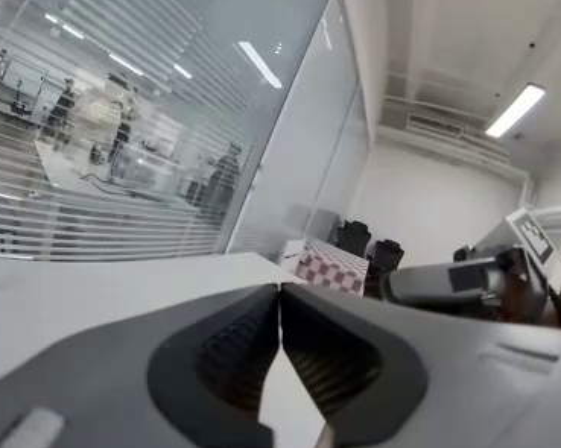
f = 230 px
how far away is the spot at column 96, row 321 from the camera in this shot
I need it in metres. 0.338
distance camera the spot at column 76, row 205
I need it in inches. 16.2
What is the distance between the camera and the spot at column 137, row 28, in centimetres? 33.4
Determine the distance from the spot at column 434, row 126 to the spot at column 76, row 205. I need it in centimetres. 397.5
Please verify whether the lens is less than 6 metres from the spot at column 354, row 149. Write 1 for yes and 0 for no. 1
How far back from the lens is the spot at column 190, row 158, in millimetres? 656
